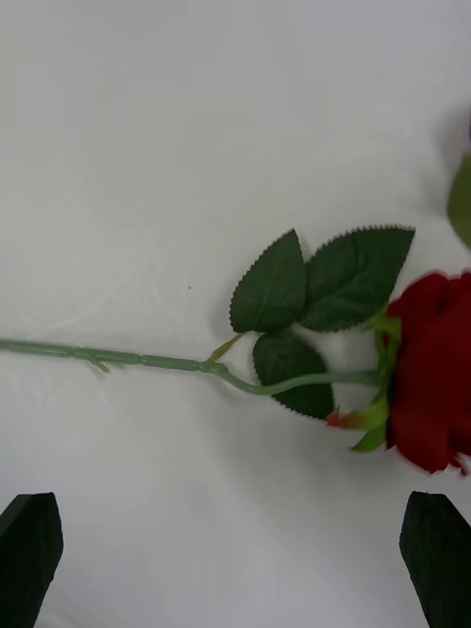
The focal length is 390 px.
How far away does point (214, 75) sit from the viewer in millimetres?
197

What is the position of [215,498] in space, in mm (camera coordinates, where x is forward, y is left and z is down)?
(203, 10, 98)

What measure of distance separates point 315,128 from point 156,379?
0.156 metres

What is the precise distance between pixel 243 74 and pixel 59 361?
0.176 m

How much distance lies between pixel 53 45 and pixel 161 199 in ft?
0.305

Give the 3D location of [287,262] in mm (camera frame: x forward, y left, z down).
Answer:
(184, -26, -25)

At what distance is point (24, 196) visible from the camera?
191 millimetres

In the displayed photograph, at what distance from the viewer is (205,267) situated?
7.85 inches

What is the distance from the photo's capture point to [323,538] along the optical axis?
0.208 metres

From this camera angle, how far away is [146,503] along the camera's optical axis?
0.657 ft

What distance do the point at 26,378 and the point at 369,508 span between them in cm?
19.5

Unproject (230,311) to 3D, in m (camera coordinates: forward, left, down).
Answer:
(0.190, 0.002, -0.001)

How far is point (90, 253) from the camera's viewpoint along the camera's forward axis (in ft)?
0.638

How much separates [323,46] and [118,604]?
0.314 m

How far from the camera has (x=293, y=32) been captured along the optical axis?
0.200 m

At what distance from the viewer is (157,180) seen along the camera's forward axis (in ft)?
0.644

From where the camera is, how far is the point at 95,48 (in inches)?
7.56

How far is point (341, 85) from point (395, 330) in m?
0.132
